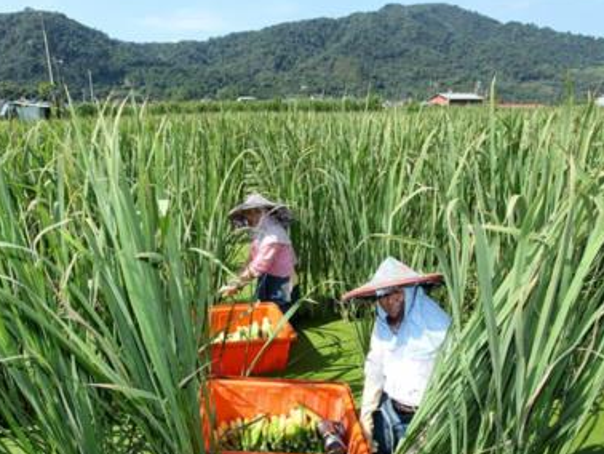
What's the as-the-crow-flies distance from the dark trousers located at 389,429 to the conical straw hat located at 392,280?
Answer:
Roughly 0.76 m
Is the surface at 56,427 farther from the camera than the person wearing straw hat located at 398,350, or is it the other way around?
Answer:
The person wearing straw hat located at 398,350
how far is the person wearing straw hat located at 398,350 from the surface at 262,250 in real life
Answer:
Roughly 1.77 m
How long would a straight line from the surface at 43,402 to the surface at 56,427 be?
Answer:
Roughly 0.11 m
